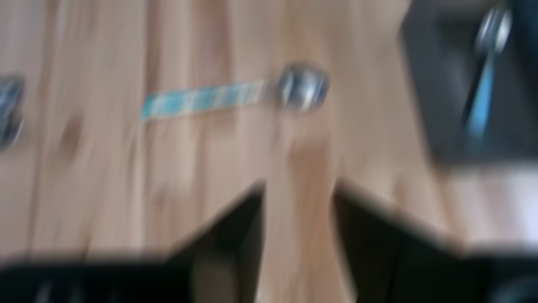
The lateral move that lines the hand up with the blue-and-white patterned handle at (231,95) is 5.1 centimetres to the left.
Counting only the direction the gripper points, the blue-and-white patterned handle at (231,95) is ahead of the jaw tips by 16.7 centimetres.
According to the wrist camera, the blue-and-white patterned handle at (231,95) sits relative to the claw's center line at 1.4 centimetres up.
